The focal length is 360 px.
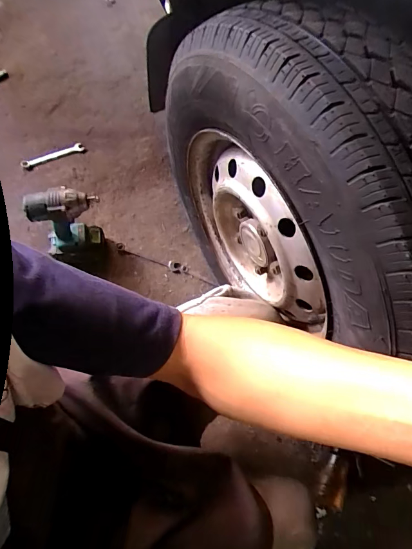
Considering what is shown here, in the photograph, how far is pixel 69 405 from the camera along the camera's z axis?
1.596 ft

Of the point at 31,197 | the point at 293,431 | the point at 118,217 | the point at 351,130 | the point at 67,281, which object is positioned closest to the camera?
the point at 293,431

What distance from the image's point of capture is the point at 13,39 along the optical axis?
3.900ft

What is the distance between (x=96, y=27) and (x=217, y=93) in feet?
3.784

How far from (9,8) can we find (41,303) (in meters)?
1.448

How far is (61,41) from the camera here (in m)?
1.256

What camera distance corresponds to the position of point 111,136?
1.205m

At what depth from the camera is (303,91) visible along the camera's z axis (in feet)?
1.047

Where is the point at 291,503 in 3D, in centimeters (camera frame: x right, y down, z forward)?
(13.7, 36.4, 57.7)

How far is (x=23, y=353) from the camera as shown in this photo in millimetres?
251

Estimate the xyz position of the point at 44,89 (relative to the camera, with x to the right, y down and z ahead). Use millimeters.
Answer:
(-536, -615, 1200)

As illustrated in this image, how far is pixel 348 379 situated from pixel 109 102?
129.5cm

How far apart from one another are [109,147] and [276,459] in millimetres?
1039

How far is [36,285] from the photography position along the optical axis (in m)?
0.248

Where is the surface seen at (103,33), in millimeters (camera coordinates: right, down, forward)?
(-358, -848, 1272)

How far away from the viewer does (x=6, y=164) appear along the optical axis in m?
1.049

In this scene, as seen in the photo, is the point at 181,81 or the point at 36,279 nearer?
the point at 36,279

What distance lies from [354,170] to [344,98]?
60mm

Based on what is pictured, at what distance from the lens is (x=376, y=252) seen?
1.044 feet

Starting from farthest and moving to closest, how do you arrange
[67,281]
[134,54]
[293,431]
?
[134,54]
[67,281]
[293,431]

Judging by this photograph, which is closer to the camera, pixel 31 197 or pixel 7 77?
pixel 31 197

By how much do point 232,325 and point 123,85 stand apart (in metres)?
1.227

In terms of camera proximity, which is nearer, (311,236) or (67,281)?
(67,281)
